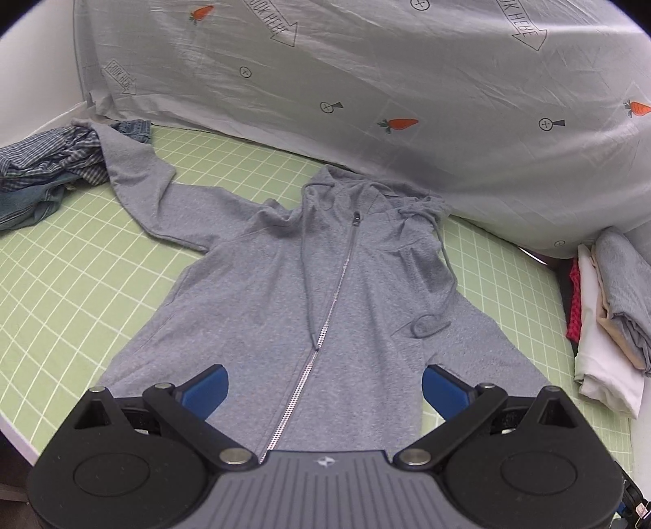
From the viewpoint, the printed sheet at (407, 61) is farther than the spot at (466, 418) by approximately 29.1 cm.
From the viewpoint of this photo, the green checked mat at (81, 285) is 30.5 cm away.
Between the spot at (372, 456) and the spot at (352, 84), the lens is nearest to the spot at (372, 456).
